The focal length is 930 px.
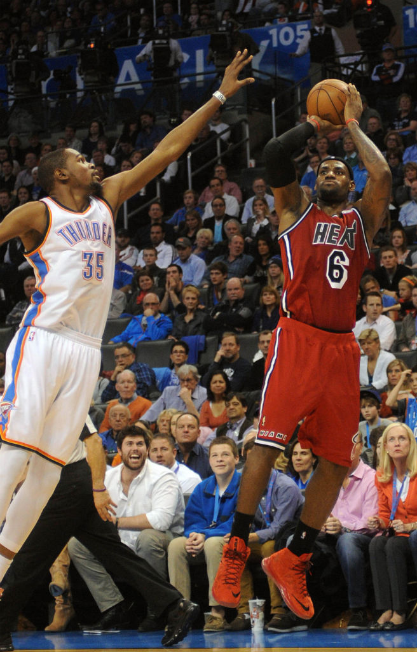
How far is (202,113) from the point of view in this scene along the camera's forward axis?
5086 mm

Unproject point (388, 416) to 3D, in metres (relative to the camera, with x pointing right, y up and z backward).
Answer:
(1.79, -0.90, -9.26)

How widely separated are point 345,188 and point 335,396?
44.8 inches

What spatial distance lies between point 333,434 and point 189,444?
4.27 m

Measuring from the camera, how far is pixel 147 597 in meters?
5.54

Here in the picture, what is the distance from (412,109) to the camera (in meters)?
14.5

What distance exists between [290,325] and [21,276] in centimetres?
1063

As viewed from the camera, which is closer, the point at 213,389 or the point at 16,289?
the point at 213,389

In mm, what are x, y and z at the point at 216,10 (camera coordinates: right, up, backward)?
(158, 6256, -18484)

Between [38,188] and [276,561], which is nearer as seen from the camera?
[276,561]

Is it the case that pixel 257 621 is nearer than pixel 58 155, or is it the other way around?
pixel 58 155

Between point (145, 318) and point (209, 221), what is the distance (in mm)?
2433

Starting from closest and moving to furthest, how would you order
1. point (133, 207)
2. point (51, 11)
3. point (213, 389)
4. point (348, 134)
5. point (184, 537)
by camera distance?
1. point (184, 537)
2. point (213, 389)
3. point (348, 134)
4. point (133, 207)
5. point (51, 11)

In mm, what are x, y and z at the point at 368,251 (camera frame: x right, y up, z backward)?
(865, 404, -5035)

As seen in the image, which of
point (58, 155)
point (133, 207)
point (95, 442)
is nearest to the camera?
point (58, 155)

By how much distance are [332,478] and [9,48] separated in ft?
61.7

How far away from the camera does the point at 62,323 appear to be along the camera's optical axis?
15.1 ft

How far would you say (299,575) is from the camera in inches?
199

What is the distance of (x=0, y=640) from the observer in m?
5.39

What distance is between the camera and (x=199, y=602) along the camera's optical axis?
319 inches

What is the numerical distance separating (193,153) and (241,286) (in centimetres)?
496

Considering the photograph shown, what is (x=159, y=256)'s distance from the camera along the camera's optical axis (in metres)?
14.1

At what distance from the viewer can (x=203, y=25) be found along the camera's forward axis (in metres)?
18.4
